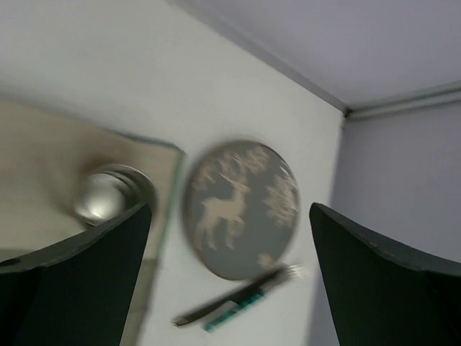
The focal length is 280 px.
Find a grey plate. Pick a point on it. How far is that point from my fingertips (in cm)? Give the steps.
Where the fingertips would meet: at (228, 210), depth ≈ 14.9 cm
Grey plate: at (242, 196), depth ≈ 44.5 cm
Ahead = object depth - fingertip depth = 44.5 - 14.9 = 29.6 cm
Right of the fingertips ≈ 1.9 cm
Down from the fingertips ≈ 1.3 cm
Total distance = √(ahead² + right² + down²) = √(29.6² + 1.9² + 1.3²) = 29.7 cm
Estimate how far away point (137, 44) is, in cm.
36.1
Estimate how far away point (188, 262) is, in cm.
39.9
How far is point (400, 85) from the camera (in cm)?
51.1
